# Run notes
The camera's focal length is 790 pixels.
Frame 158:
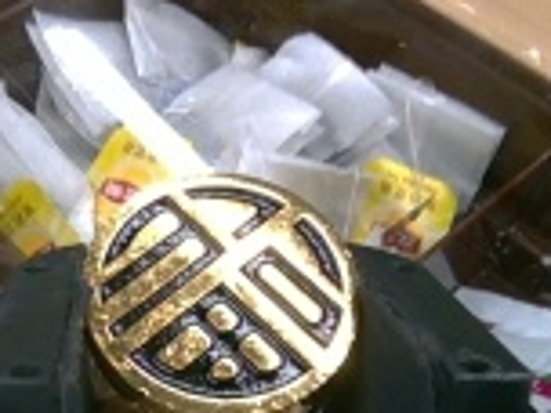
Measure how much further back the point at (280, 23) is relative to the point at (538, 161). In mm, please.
Estimated 42 millimetres.
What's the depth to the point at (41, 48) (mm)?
215 millimetres, roughly.
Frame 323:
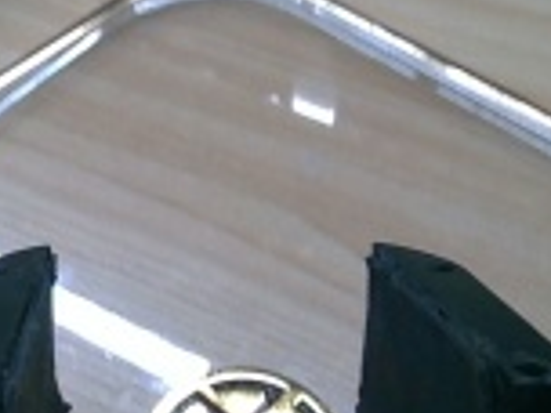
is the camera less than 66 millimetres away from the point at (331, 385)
nope
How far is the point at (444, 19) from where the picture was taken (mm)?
Looks like 243 millimetres.
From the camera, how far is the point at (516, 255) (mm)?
The depth is 190 millimetres.
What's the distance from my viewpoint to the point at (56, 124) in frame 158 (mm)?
Somewhere near 211 millimetres.
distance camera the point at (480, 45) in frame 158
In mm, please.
216 millimetres or so.
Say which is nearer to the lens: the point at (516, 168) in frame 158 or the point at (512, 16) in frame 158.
The point at (516, 168) in frame 158 is closer to the camera.
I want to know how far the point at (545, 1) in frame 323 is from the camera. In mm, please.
Approximately 251 millimetres.
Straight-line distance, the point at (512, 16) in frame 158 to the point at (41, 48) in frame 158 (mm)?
About 190 millimetres, straight-line.
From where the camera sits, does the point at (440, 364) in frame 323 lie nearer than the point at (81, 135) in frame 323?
yep
